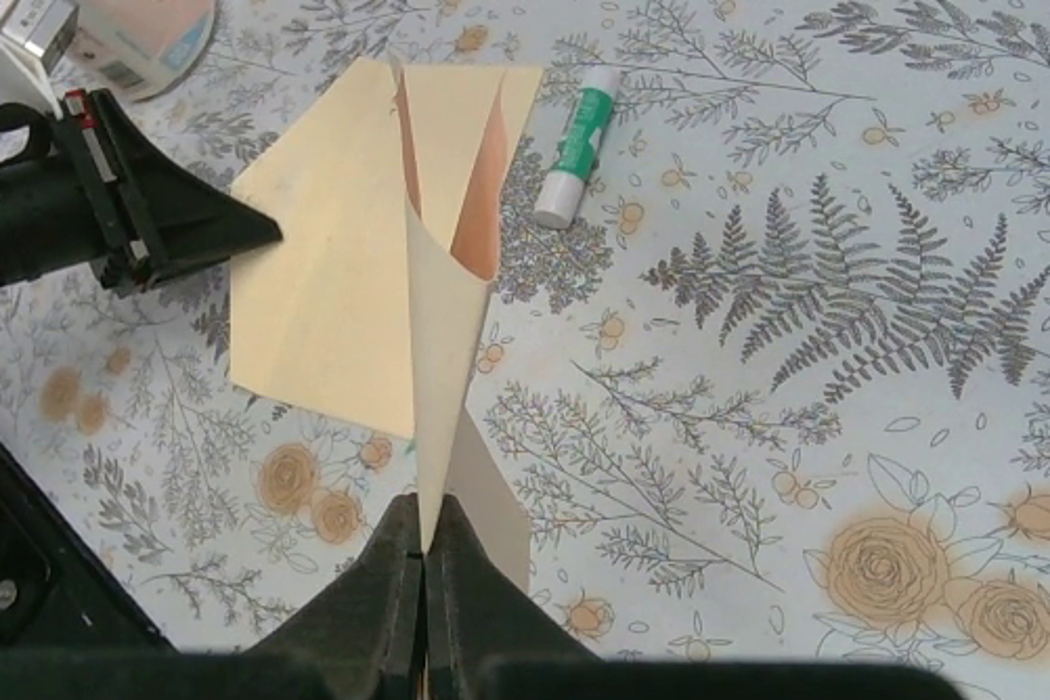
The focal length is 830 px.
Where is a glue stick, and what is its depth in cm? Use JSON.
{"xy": [562, 191], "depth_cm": 40.4}
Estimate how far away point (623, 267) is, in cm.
39.6
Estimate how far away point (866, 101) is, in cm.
36.5
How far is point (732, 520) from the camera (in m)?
0.34
